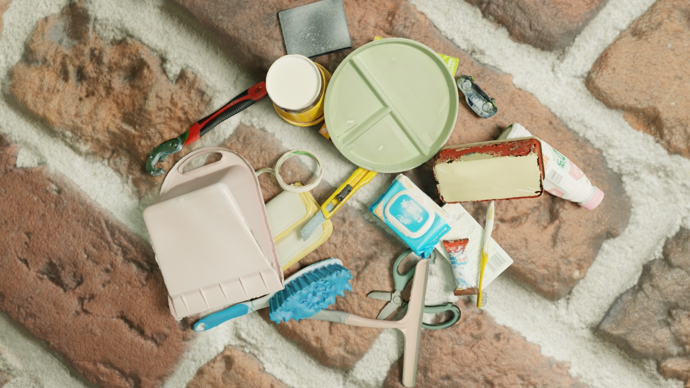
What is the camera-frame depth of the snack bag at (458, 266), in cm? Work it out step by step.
Edge pixels: (454, 239), (465, 295)
Actual span across the line of sight ≈ 9.9 cm
Span in the image = √((465 − 454)² + (295 − 239)²) = 57 px
Focal length ≈ 490 px
Distance = focal length × actual span ÷ span in the image = 490 × 9.9 ÷ 57 = 85.1 cm
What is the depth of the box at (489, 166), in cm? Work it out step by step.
Edge pixels: (433, 172), (543, 165)
Actual span across the line of sight ≈ 18.2 cm
Span in the image = √((543 − 433)² + (172 − 165)²) = 110 px
Distance = focal length × actual span ÷ span in the image = 490 × 18.2 ÷ 110 = 81.1 cm
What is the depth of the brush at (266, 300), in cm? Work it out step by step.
Edge pixels: (193, 325), (349, 284)
Actual span across the line of sight ≈ 29.1 cm
Span in the image = √((349 − 193)² + (325 − 284)²) = 161 px
Distance = focal length × actual span ÷ span in the image = 490 × 29.1 ÷ 161 = 88.6 cm
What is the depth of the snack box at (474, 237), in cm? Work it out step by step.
Edge pixels: (442, 206), (503, 271)
Actual span across the line of sight ≈ 16.0 cm
Span in the image = √((503 − 442)² + (271 − 206)²) = 89 px
Distance = focal length × actual span ÷ span in the image = 490 × 16.0 ÷ 89 = 88.1 cm
